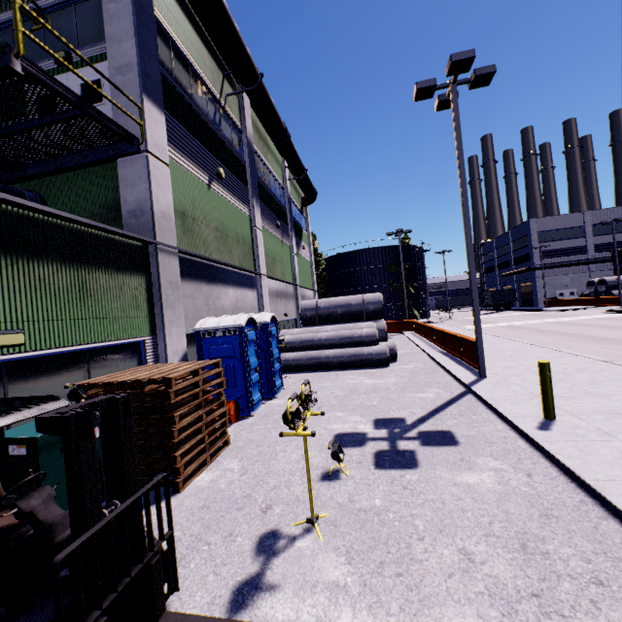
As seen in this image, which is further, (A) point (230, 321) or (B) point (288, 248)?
(B) point (288, 248)

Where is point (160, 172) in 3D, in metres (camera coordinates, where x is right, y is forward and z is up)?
(-4.27, 8.85, 3.94)

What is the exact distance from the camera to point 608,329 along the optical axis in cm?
1986

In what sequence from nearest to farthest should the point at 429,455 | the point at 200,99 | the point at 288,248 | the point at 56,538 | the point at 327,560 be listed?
the point at 56,538
the point at 327,560
the point at 429,455
the point at 200,99
the point at 288,248

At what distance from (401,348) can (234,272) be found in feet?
38.9

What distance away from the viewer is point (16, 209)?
526 cm

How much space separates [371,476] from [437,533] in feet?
4.91

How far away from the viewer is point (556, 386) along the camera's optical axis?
8.53m

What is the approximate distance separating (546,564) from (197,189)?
40.9 feet

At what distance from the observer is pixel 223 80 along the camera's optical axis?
14422mm

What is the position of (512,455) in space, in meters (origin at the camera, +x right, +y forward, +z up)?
(3.50, 5.40, -2.51)

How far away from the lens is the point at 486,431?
6.43 meters

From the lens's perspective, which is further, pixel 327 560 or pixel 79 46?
pixel 79 46

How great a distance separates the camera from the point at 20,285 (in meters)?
5.22

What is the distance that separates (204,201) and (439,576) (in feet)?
39.5

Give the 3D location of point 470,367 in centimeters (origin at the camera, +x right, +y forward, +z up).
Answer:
(607, 1180, -216)

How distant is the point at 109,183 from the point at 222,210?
4625 mm

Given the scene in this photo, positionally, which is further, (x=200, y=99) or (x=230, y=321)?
(x=200, y=99)

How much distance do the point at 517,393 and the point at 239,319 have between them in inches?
311

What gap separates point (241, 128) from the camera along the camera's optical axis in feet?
53.0

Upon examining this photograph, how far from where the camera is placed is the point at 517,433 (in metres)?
6.20

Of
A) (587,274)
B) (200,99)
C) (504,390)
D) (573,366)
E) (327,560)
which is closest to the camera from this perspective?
(327,560)

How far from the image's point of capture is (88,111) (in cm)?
700
